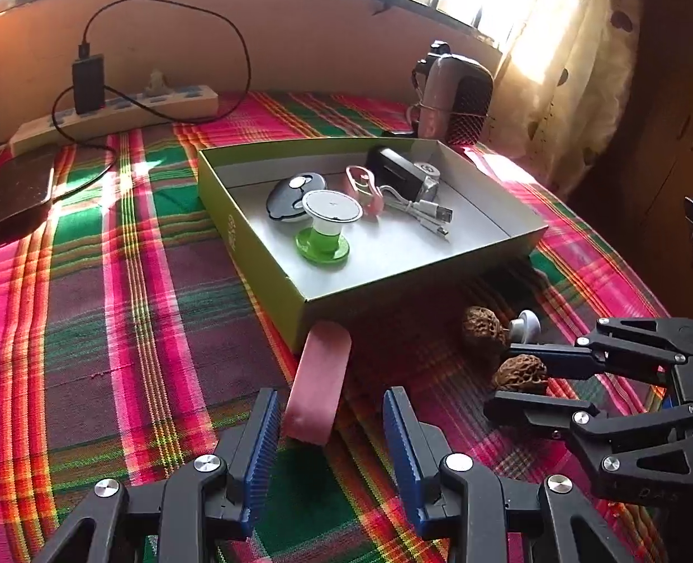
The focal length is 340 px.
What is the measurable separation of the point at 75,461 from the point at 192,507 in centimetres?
8.2

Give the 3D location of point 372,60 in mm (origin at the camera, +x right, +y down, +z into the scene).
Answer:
(50, -399, 525)

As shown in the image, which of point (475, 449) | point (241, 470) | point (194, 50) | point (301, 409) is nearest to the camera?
point (241, 470)

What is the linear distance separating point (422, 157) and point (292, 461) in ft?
1.009

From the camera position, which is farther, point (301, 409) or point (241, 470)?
point (301, 409)

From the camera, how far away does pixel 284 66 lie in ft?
1.522

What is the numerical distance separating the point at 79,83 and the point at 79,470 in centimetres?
37.8

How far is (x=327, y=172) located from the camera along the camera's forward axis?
27.7cm

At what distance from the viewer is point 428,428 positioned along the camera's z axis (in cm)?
9.1

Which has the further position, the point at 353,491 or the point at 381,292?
the point at 381,292

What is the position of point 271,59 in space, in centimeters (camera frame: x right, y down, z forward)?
(-10.9, -34.6, 44.3)

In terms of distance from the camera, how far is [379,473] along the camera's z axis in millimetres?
122

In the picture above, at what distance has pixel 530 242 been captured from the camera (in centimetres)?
25.1

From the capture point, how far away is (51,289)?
140mm

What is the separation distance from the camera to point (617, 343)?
0.142 m

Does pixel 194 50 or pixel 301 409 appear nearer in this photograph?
pixel 301 409

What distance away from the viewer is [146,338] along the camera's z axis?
138mm

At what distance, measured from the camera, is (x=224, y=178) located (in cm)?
22.5

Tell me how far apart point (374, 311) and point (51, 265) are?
0.628 feet

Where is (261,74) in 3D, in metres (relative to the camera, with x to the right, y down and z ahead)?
(-0.127, -0.324, 0.454)

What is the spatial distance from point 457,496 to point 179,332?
13.3cm

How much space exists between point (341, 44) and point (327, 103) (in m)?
0.124

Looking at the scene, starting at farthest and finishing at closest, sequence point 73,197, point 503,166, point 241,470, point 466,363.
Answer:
point 503,166, point 73,197, point 466,363, point 241,470
